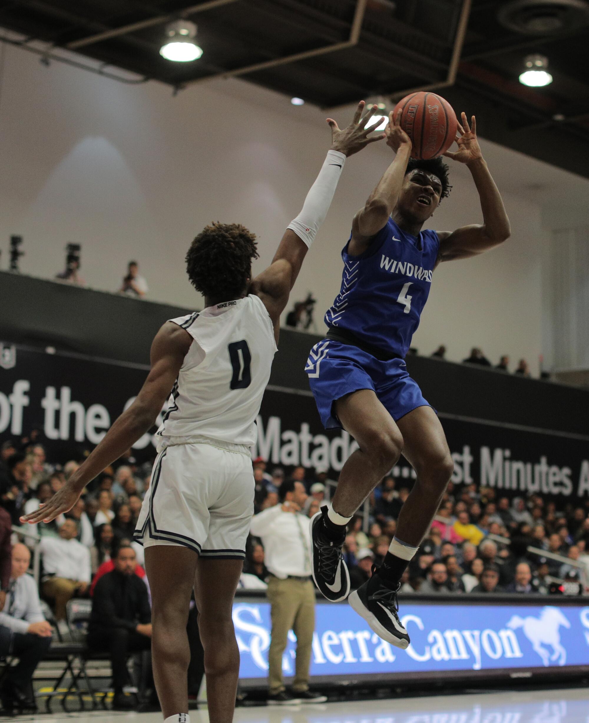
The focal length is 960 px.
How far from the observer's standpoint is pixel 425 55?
579 inches

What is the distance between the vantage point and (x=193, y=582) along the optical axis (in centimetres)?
393

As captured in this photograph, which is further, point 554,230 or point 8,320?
point 554,230

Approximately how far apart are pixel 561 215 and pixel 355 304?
22499 mm

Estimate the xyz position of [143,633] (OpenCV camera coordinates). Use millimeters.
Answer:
(-1401, 2517, 8883)

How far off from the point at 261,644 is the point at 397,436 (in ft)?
18.3

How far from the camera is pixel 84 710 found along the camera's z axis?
861 cm

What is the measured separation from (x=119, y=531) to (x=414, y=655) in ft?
11.1

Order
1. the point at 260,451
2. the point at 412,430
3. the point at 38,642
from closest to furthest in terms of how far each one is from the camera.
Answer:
1. the point at 412,430
2. the point at 38,642
3. the point at 260,451

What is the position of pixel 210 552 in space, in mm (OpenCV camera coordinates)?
(-347, 792, 3971)

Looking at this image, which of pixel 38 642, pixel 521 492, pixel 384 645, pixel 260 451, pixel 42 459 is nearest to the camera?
pixel 38 642

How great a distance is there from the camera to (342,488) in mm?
4406

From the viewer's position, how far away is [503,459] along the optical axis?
63.1ft

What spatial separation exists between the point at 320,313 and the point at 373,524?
673cm

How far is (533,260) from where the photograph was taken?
24.8 meters

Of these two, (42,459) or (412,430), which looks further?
(42,459)

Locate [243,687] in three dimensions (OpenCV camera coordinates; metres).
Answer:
(-0.47, 3.01, 8.85)

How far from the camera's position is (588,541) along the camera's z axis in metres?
16.8

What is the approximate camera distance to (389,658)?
10094mm

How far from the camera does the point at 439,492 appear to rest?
4410 mm

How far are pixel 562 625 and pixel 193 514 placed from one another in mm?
9013

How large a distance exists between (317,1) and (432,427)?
10804mm

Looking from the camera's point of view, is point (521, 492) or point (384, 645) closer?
point (384, 645)
